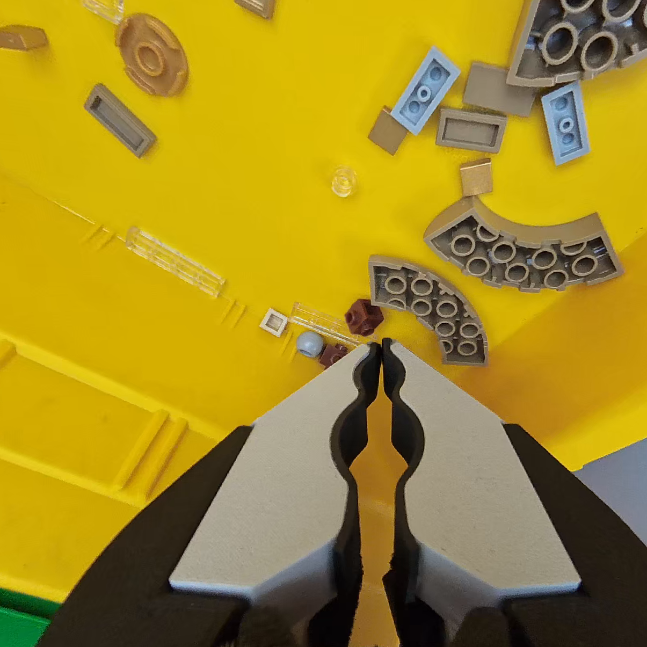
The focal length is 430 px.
(1) Can you tell how far the surface at (219, 622) is from the camera?
Solution: Approx. 5.7 centimeters.
(2) The surface at (307, 34) closer than the surface at (63, 282)?
Solution: Yep.
(3) How far from the camera would you say the surface at (131, 116) is?
Solution: Approx. 13.1 centimeters.
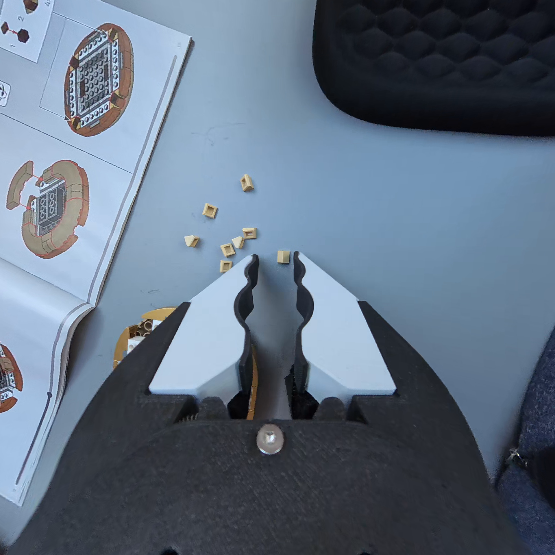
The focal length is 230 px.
(4) Can you tell how far the surface at (520, 71) is from the camera?
Solution: Approx. 11.6 centimeters.
(5) The surface at (490, 193) closer than the surface at (96, 331)?
Solution: Yep.
(6) How far from the camera would you say the surface at (493, 484) is?
Solution: Approx. 15.1 centimeters.
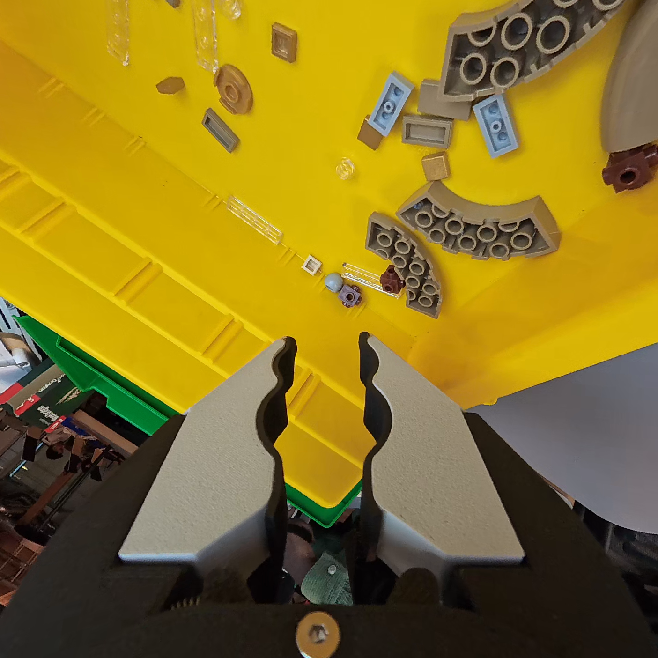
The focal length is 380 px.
(7) Can you tell how far the surface at (1, 256) is from the camera?
Solution: Approx. 16.8 centimeters.
(8) The surface at (204, 102) closer than the surface at (311, 303)?
Solution: Yep.
(9) How far from the camera would you say the surface at (264, 337) is?
Solution: Approx. 18.8 centimeters.
